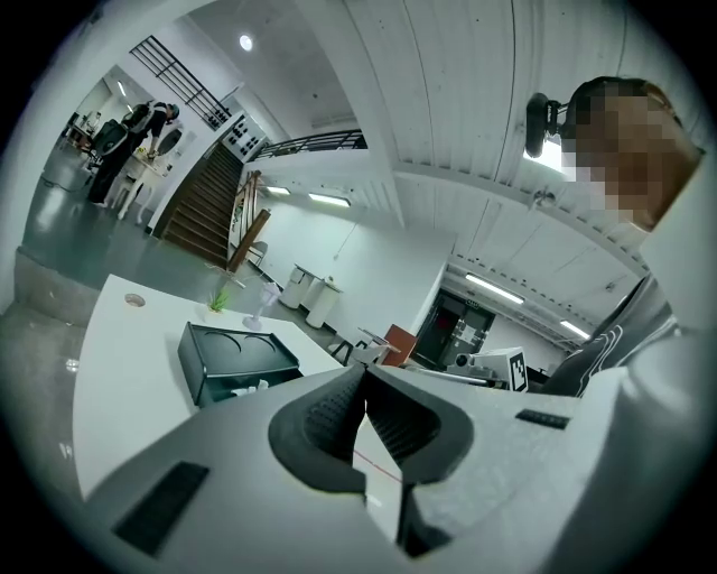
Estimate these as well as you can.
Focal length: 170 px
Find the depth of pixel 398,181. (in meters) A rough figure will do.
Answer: 2.1 meters.
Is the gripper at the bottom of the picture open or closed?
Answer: The gripper is closed, with the tips of its fingers touching.
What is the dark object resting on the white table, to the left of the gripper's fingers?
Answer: It is a dark, box-like container with curved outlines on its top.
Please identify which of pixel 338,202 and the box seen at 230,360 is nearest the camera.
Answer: The box seen at 230,360.
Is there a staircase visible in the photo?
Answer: Yes, there is a staircase in the background on the left.
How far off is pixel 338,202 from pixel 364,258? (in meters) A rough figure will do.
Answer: 1.2 meters.
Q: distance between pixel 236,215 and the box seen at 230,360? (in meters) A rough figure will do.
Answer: 4.0 meters.
